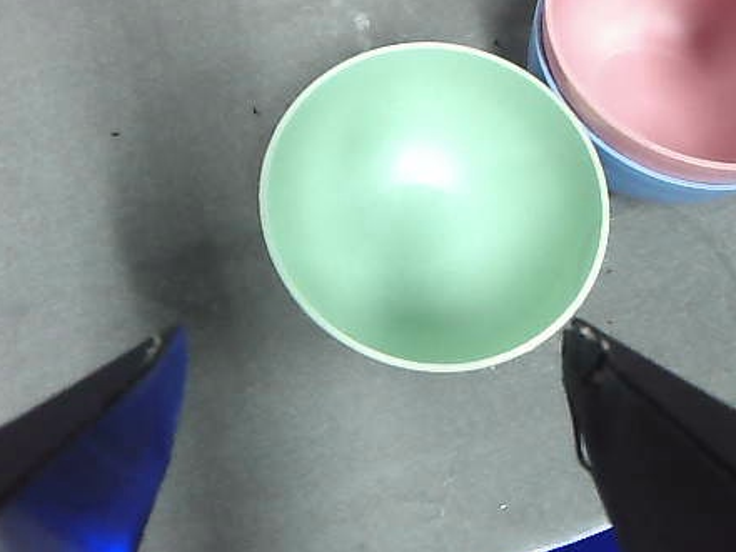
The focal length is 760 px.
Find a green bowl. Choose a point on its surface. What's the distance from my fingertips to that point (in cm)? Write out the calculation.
Where the fingertips would meet: pixel (376, 347), depth ≈ 13.3 cm
Green bowl: pixel (436, 202), depth ≈ 39.2 cm
Forward = object depth − fingertip depth = 39.2 − 13.3 = 25.9 cm
Right of the fingertips ≈ 3.1 cm
Down from the fingertips ≈ -2.3 cm
Total distance = √(forward² + right² + down²) = √(25.9² + 3.1² + (-2.3)²) = 26.2 cm
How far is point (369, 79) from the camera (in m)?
0.354
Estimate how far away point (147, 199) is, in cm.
38.9
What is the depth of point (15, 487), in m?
0.081
